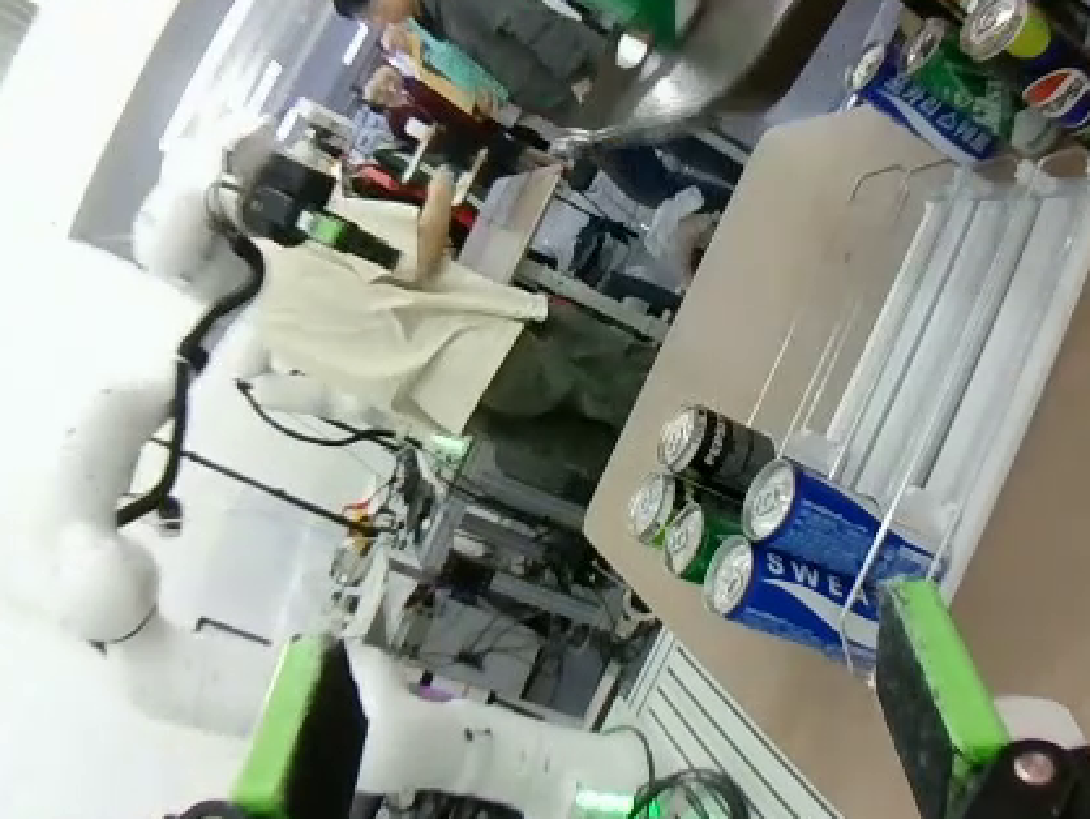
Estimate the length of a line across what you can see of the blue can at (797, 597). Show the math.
Physical size ≈ 5.0 cm
Opposite edges: (783, 637), (810, 563)
Size in pixels = √((810 - 783)² + (637 - 563)²) = 79 px
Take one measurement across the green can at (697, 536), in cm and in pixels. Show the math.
Physical size ≈ 5.3 cm
Opposite edges: (673, 570), (719, 507)
Size in pixels = √((719 - 673)² + (570 - 507)²) = 78 px
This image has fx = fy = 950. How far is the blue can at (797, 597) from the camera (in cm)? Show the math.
Distance = focal length × physical size / size in pixels = 950 × 5.0 / 79 = 60.1 cm
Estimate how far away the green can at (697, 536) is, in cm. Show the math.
Distance = focal length × physical size / size in pixels = 950 × 5.3 / 78 = 64.6 cm
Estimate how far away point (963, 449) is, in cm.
63.5
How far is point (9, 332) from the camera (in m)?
3.692
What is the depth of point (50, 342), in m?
3.783
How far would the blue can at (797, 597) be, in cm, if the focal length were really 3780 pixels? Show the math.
Distance = focal length × physical size / size in pixels = 3780 × 5.0 / 79 = 239.2 cm
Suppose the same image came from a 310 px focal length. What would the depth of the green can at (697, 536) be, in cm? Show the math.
Distance = focal length × physical size / size in pixels = 310 × 5.3 / 78 = 21.1 cm
